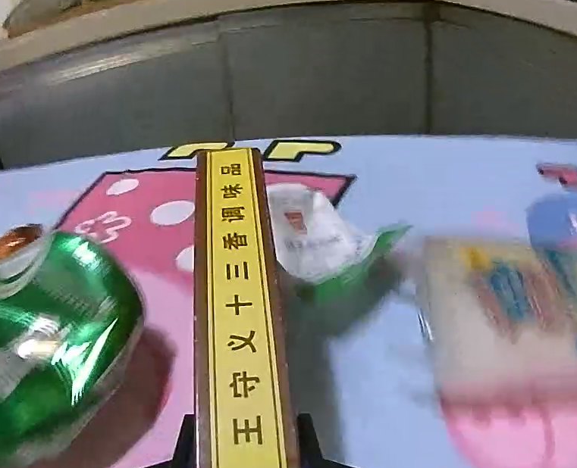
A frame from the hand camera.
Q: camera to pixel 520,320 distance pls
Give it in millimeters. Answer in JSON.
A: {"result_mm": 152}
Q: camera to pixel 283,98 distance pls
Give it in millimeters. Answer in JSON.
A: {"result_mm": 756}
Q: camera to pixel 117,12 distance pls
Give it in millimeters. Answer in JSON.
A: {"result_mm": 599}
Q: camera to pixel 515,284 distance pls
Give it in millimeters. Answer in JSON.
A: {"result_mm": 166}
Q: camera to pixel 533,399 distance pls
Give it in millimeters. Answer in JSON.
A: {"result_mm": 157}
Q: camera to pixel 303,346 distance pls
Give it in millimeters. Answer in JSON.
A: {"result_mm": 195}
